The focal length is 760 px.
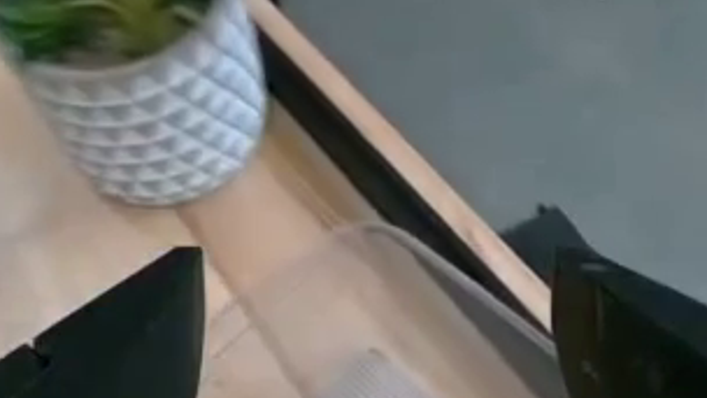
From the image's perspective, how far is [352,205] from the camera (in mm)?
447

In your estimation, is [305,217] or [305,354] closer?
[305,354]

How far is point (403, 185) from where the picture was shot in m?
0.444

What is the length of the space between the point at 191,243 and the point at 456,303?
0.154 metres

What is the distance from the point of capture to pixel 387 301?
0.416 meters

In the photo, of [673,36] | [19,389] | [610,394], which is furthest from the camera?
[673,36]

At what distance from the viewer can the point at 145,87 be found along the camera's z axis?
13.97 inches

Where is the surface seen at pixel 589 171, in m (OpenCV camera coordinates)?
(0.449, -0.056, 1.470)

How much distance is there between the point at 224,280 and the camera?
424 millimetres

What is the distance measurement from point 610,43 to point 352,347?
4.654 feet

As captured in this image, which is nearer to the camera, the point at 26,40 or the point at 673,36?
the point at 26,40

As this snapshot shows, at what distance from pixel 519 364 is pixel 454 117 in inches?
46.45

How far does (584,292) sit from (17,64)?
326mm

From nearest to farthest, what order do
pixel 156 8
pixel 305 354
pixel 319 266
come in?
1. pixel 156 8
2. pixel 305 354
3. pixel 319 266

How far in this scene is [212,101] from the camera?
39.1 cm

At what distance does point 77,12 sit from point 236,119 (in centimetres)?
10.9

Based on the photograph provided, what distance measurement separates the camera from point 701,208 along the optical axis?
1.422 m

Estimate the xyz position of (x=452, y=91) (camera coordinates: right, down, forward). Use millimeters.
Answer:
(203, -226, 1578)

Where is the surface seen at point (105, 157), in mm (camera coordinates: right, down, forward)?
(-134, -23, 396)

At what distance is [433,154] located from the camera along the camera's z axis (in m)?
1.493

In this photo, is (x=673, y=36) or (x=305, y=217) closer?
(x=305, y=217)

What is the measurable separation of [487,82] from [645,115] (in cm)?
31.8

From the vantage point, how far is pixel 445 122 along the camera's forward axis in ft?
5.041
